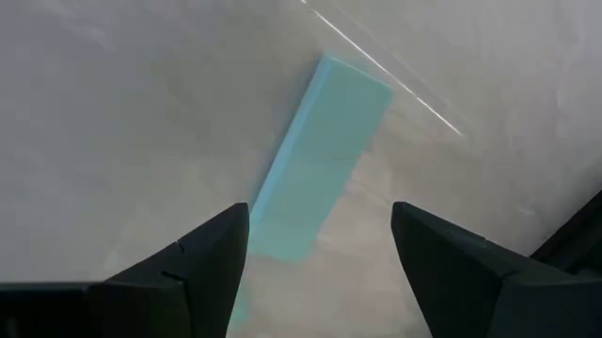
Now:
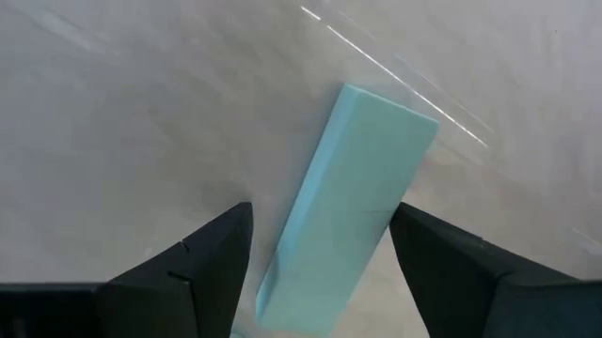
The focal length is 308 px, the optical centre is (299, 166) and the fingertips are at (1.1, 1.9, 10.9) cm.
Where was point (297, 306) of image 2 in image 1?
[278, 233]
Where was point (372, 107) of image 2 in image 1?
[342, 74]
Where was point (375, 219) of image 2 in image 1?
[343, 164]
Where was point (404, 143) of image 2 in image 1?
[367, 105]
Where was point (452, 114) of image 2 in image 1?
[409, 84]
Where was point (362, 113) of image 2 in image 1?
[334, 79]
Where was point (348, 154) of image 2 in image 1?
[322, 112]
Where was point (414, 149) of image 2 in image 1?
[374, 113]
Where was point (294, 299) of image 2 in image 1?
[276, 227]
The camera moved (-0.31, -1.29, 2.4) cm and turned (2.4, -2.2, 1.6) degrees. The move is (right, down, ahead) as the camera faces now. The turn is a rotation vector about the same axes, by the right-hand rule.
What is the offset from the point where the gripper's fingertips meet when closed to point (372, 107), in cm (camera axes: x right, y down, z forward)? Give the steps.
Match in image 1: (342, 74)
Lens distortion: small
With the camera's turn undone = (342, 74) rotated by (-2.4, 2.2, -1.6) degrees = (351, 86)
Disparity in x = 351 - 372 = -21 px
Pixels from centre = 351 - 299 = 52 px
Depth = (focal length * move right - pixels from centre * move ahead) / disparity = (308 * (-0.31) - 52 * 2.4) / (-21) = (-95.48 - 124.8) / (-21) = -220.28 / (-21) = 10.5 cm
Right of the camera = (x - centre x) * depth / focal length = (372 - 299) * 10.5 / 308 = 2.5 cm
Down from the camera = (y - centre y) * depth / focal length = (107 - 166) * 10.5 / 308 = -2.0 cm
From the fingertips = (right, down, depth) - fingertips = (2.5, -2.0, 10.5) - (1.1, 1.9, 10.9) = (1.4, -3.9, -0.4) cm
Between the fingers? no
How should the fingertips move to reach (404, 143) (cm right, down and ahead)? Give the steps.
Match in image 1: (367, 105)
Lens distortion: small
With the camera's turn undone = (367, 105) rotated by (-2.4, 2.2, -1.6) degrees = (377, 116)
Disparity in x = 377 - 404 = -27 px
Pixels from centre = 377 - 299 = 78 px
Depth = (focal length * move right - pixels from centre * move ahead) / disparity = (308 * (-0.31) - 78 * 2.4) / (-27) = (-95.48 - 187.2) / (-27) = -282.68 / (-27) = 10.5 cm
Right of the camera = (x - centre x) * depth / focal length = (404 - 299) * 10.5 / 308 = 3.6 cm
Down from the camera = (y - centre y) * depth / focal length = (143 - 166) * 10.5 / 308 = -0.8 cm
From the fingertips = (right, down, depth) - fingertips = (3.6, -0.8, 10.5) - (1.1, 1.9, 10.9) = (2.5, -2.7, -0.4) cm
Between the fingers? no
